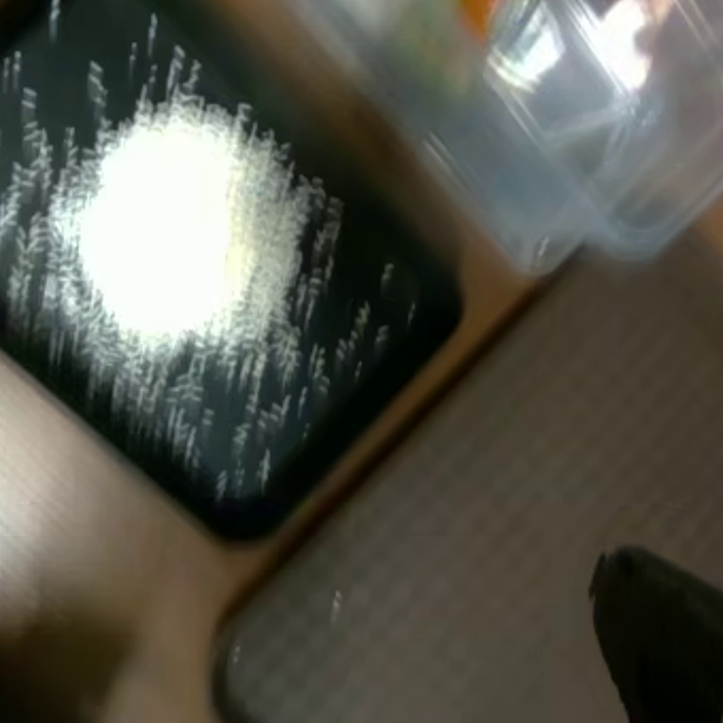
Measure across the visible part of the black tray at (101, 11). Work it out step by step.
True span ≈ 20.2 cm
Edge pixels: (27, 370), (282, 87)
Apparent span = √((282 - 27)² + (370 - 87)²) = 381 px
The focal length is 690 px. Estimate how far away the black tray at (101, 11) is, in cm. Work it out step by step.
Depth = focal length · true span / apparent span = 690 · 20.2 / 381 = 36.6 cm
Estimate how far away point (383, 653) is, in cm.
40.8
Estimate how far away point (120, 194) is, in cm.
36.0
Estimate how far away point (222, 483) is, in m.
0.38
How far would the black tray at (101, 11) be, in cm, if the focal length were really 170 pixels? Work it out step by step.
Depth = focal length · true span / apparent span = 170 · 20.2 / 381 = 9.0 cm
